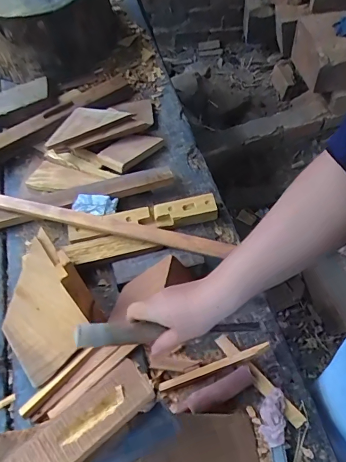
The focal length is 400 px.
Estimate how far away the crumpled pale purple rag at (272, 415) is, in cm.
56.1
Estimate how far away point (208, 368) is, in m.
0.602
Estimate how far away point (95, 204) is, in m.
0.790
